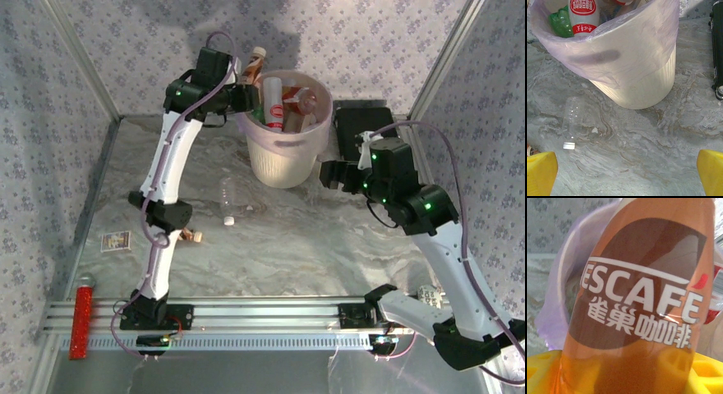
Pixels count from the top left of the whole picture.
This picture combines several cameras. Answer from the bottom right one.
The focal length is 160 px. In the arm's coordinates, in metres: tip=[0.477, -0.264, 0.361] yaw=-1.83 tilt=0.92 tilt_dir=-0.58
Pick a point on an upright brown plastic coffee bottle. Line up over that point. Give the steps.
Upright brown plastic coffee bottle: at (638, 300)
Going straight down, the gripper lands at: (610, 356)
Error right in the image ~ -0.006 m, after correcting for the viewing angle (in raw pixels, the point is right of the landing spot)
Error up in the image ~ 0.018 m
Image right, in the arm's axes = (cos(yaw), sin(yaw)) = (cos(-1.83), sin(-1.83)) = (-0.256, -0.967)
Image up, in the arm's axes = (-sin(yaw), cos(yaw)) = (0.967, -0.256)
Move = error right * image right + error up * image up = -0.006 * (-0.256, -0.967) + 0.018 * (0.967, -0.256) = (0.019, 0.001) m
Target = tip + move = (0.477, -0.264) + (0.019, 0.001) = (0.496, -0.263) m
Length of the move = sqrt(0.019**2 + 0.001**2) = 0.019 m
Lined up to begin with (within 0.02 m)? 0.019 < 0.02, so yes
